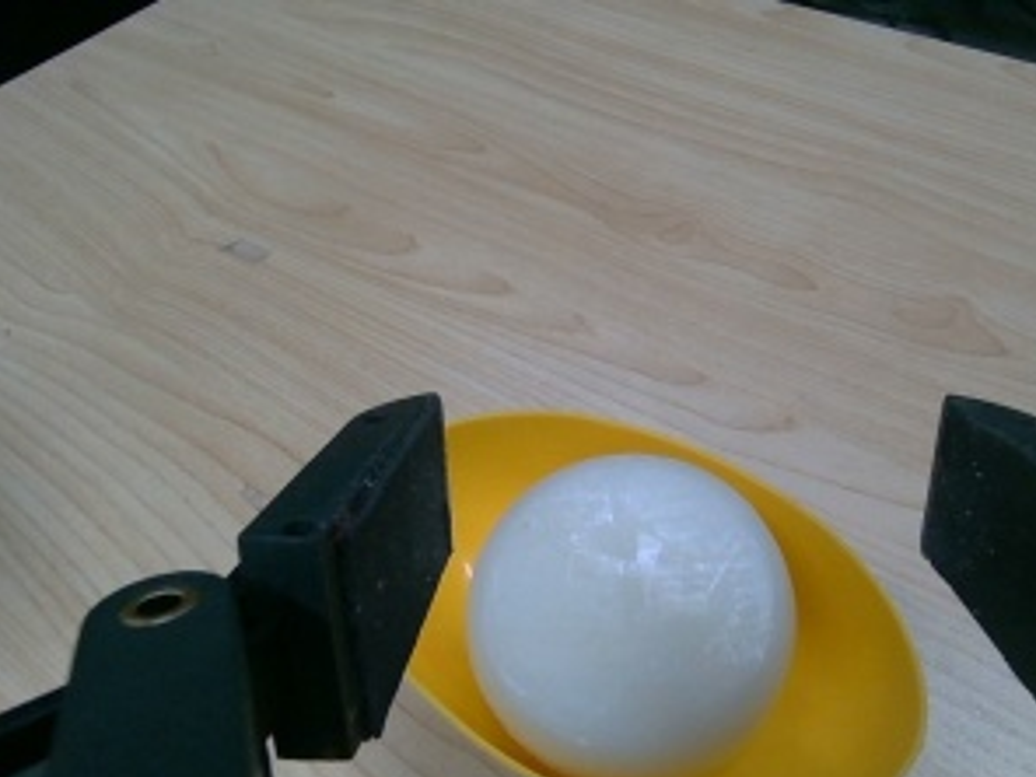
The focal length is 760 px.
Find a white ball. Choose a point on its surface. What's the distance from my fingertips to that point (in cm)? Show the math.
Where the fingertips would meet: pixel (685, 464), depth ≈ 11.2 cm
White ball: pixel (628, 603), depth ≈ 14.2 cm
Forward = object depth − fingertip depth = 14.2 − 11.2 = 3.0 cm
Right of the fingertips ≈ -0.8 cm
Down from the fingertips ≈ 2.8 cm
Straight-line distance = √(forward² + right² + down²) = √(3.0² + (-0.8)² + 2.8²) = 4.2 cm
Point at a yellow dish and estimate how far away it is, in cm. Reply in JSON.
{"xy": [831, 750], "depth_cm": 14.5}
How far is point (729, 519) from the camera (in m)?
0.152
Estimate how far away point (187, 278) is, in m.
0.305
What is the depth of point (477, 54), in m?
0.387
